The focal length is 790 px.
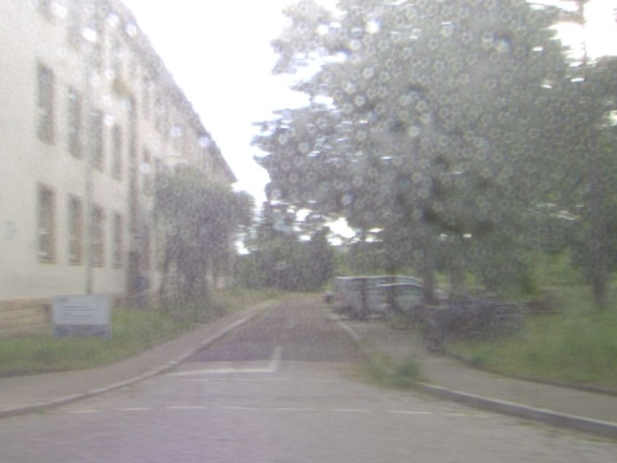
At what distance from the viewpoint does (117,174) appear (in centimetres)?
3122

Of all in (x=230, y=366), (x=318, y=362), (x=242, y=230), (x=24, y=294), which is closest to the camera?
(x=230, y=366)

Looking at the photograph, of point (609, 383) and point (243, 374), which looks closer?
point (609, 383)

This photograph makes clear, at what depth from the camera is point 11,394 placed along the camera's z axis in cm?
1089

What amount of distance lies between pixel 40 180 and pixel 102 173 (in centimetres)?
707

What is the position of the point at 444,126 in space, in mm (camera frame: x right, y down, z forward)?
(3843, -2920, 23877)

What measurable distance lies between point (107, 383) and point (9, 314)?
8464 mm

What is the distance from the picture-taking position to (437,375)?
13342 millimetres

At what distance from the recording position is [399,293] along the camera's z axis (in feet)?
108

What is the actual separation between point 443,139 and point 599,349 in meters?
11.4

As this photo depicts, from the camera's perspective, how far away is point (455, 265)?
26.2m

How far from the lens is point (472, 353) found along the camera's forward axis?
53.1 ft

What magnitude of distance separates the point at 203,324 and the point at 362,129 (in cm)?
955

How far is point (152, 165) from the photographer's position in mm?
39031

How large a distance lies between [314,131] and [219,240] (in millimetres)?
11606

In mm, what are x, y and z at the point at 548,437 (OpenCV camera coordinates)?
(2426, 2044, 8321)

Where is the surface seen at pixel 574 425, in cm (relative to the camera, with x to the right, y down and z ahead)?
(292, 208, 907)

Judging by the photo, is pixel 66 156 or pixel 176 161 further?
pixel 176 161

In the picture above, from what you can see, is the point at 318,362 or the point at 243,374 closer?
the point at 243,374

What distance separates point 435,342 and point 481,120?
858 cm

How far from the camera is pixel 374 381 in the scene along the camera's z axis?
42.2 feet

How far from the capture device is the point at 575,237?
47731 mm

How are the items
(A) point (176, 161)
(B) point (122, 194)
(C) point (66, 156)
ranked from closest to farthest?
(C) point (66, 156) < (B) point (122, 194) < (A) point (176, 161)
